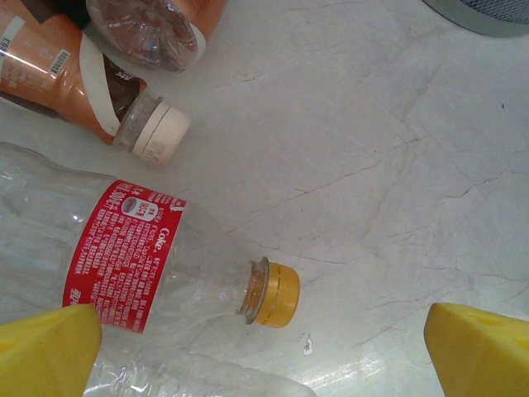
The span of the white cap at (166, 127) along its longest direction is three centimetres.
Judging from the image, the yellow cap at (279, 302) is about three centimetres long.
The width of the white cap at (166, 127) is two centimetres.
